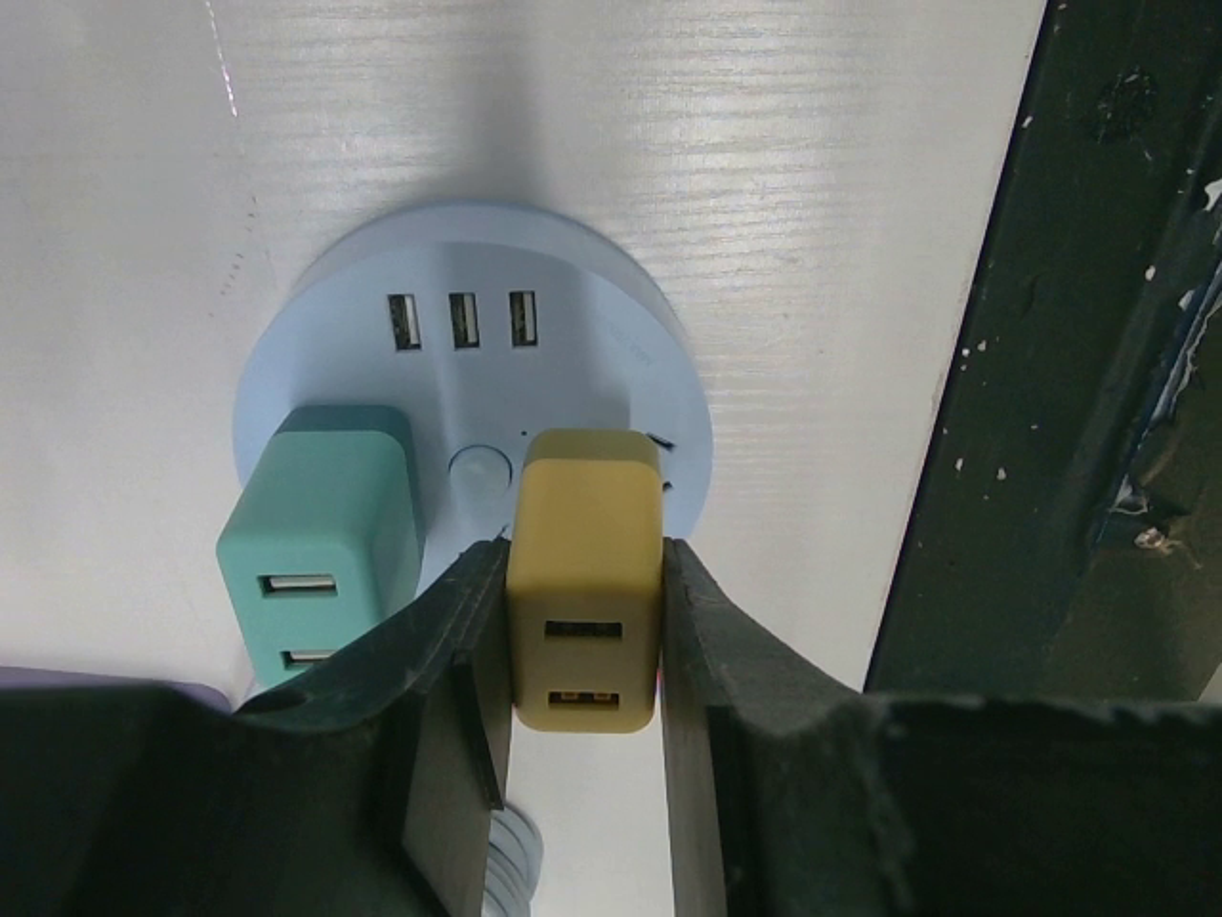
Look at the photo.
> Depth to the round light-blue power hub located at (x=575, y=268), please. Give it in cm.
14.7
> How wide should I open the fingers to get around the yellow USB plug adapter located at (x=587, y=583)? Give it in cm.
2.4
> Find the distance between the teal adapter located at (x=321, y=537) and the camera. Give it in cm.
12.3
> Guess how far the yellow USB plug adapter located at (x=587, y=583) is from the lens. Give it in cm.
11.7
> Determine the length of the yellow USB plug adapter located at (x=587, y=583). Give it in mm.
55
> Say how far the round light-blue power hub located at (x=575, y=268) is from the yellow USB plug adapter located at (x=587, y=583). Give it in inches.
2.5
